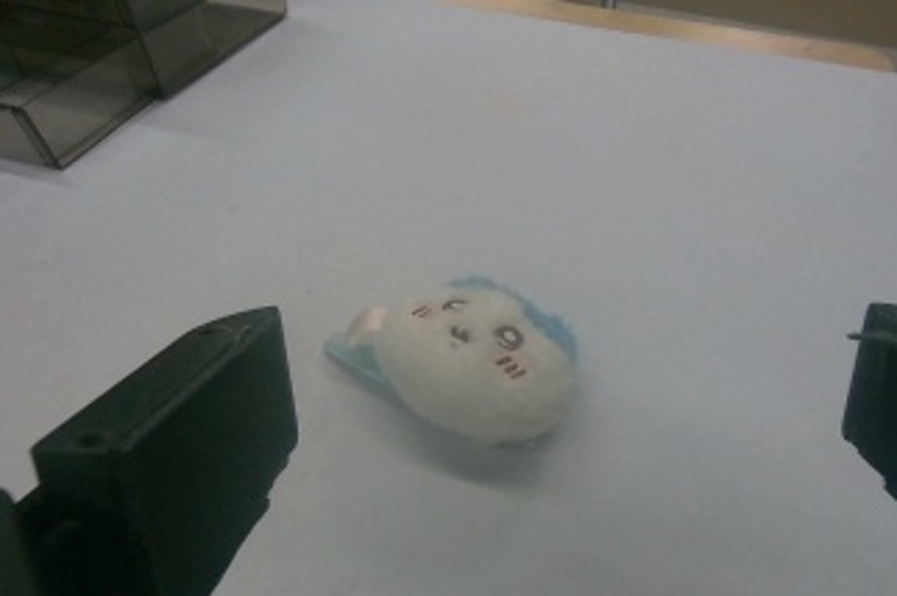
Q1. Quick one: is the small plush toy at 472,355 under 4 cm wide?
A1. no

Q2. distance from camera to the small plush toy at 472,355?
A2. Around 175 mm.

